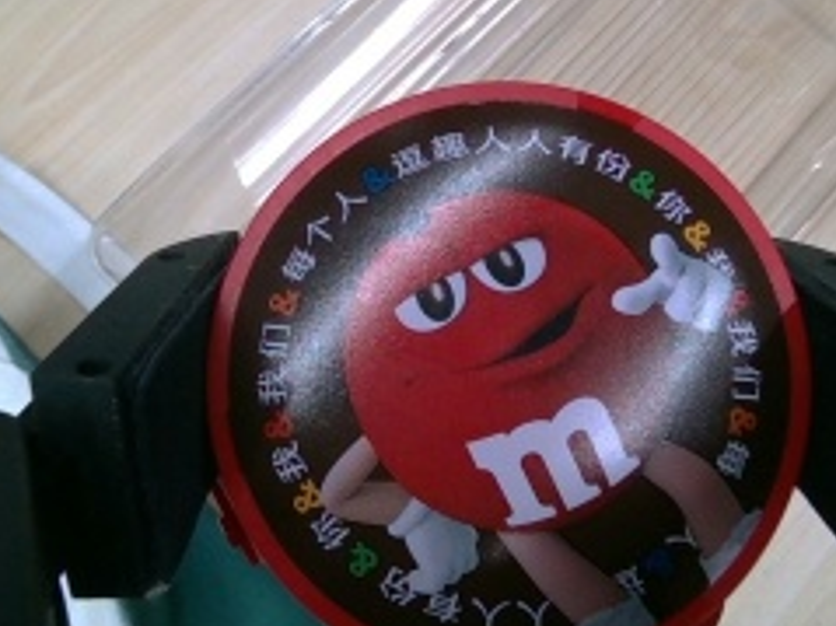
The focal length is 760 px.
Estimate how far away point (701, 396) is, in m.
0.09
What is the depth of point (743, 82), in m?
0.30
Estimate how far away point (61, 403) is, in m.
0.07
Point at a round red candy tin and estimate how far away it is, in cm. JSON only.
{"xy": [508, 382], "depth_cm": 8.4}
